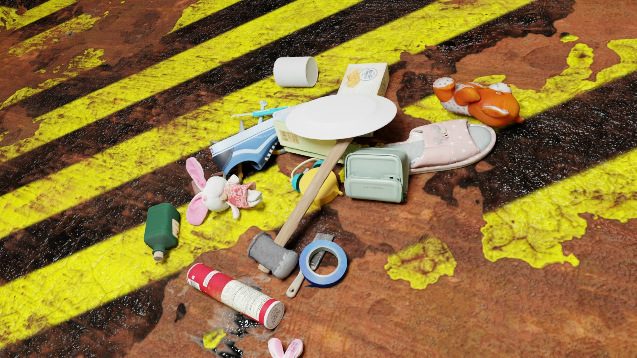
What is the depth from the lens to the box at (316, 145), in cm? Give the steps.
Edge pixels: (274, 118), (353, 151)
True size across the view ≈ 19.2 cm
Apparent size = √((353 − 274)² + (151 − 118)²) = 86 px
Focal length ≈ 460 px
Depth = focal length × true size / apparent size = 460 × 19.2 / 86 = 102.7 cm
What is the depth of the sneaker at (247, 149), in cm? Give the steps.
Edge pixels: (217, 165), (277, 137)
True size across the view ≈ 16.0 cm
Apparent size = √((277 − 217)² + (165 − 137)²) = 66 px
Depth = focal length × true size / apparent size = 460 × 16.0 / 66 = 111.5 cm
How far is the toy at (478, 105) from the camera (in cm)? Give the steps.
Edge pixels: (435, 95), (518, 104)
True size across the view ≈ 17.7 cm
Apparent size = √((518 − 435)² + (104 − 95)²) = 83 px
Depth = focal length × true size / apparent size = 460 × 17.7 / 83 = 98.1 cm
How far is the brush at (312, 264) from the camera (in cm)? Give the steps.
Edge pixels: (326, 233), (291, 298)
True size across the view ≈ 14.6 cm
Apparent size = √((326 − 291)² + (298 − 233)²) = 74 px
Depth = focal length × true size / apparent size = 460 × 14.6 / 74 = 90.8 cm
